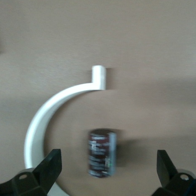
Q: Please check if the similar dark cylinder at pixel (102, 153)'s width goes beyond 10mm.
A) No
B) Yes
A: B
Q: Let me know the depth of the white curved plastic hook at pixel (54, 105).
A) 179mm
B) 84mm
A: A
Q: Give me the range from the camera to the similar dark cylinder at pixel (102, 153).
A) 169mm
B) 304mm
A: A
